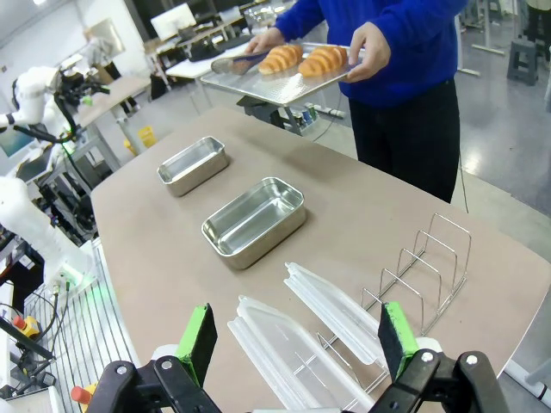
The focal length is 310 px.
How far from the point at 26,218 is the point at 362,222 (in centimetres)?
88.2

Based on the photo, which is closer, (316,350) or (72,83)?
(316,350)

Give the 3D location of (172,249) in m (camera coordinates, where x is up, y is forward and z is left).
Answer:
(-0.075, 0.657, 0.227)

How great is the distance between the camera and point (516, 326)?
12.69 inches

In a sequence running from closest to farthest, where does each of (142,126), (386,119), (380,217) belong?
(380,217)
(386,119)
(142,126)

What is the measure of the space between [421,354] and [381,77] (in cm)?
69.3

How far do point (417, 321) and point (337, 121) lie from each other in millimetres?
2401

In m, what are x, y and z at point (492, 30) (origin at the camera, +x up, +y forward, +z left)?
(2.673, 3.148, -3.125)

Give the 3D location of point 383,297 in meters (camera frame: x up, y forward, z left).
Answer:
(-0.122, 0.434, -0.160)

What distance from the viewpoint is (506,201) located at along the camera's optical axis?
4.693ft

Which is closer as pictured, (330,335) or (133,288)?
(330,335)

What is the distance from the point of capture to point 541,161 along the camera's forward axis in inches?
59.76

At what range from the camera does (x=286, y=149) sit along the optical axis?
0.788m

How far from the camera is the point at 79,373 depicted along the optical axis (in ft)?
2.085

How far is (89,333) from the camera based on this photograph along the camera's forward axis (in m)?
0.726

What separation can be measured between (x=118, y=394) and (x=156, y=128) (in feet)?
13.716

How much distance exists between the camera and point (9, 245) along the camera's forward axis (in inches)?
63.10

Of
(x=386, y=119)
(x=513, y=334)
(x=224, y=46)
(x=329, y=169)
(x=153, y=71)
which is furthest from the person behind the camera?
(x=153, y=71)

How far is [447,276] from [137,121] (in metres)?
4.867

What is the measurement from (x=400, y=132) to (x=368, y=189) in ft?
0.889

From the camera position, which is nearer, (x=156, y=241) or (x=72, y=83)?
(x=156, y=241)

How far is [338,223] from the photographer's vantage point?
563 mm

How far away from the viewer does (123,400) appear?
0.245 ft
